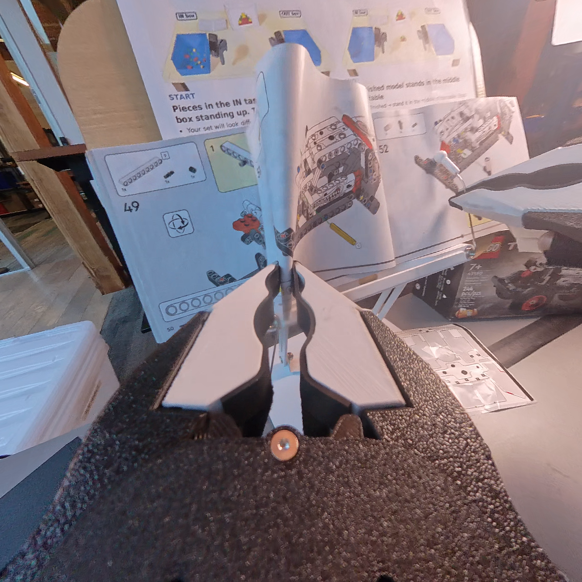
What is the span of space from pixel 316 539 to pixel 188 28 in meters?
0.25

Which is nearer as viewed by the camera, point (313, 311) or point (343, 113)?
point (313, 311)

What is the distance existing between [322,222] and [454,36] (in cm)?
21.8

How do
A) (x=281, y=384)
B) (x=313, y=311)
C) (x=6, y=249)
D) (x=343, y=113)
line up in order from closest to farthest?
(x=313, y=311) < (x=343, y=113) < (x=281, y=384) < (x=6, y=249)

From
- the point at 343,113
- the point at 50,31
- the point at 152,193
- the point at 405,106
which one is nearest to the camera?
the point at 152,193

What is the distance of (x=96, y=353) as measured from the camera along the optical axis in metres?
0.92

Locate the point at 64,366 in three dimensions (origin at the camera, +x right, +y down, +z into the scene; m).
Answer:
(-0.703, 0.235, 0.758)

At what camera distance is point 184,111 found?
0.16m

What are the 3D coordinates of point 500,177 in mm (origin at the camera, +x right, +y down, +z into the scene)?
(163, -88, 191)

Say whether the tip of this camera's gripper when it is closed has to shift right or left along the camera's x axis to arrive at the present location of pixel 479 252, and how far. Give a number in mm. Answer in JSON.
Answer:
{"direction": "right", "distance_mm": 191}

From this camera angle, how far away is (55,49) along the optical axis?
2.62 m

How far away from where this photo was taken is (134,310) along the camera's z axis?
1803mm

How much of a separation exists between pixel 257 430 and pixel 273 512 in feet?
0.83

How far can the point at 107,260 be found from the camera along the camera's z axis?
1939mm

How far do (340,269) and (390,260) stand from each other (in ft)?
0.15

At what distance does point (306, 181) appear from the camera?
0.565 feet

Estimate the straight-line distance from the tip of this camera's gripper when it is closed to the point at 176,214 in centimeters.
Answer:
8.5

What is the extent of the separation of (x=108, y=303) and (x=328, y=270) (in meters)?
2.27

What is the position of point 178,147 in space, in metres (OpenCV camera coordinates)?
(-0.074, -0.094, 0.160)

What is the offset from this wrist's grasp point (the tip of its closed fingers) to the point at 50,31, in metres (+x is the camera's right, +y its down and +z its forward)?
(-2.703, -2.900, 2.591)

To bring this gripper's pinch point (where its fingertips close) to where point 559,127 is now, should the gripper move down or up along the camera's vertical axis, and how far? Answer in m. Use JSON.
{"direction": "up", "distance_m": 0.254}

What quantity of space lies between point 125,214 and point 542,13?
562 millimetres

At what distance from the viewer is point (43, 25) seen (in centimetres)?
270.2

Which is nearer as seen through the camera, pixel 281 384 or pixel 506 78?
pixel 281 384

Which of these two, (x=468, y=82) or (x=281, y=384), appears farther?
(x=281, y=384)

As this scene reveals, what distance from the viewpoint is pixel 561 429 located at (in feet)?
0.78

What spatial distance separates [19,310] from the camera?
2003 millimetres
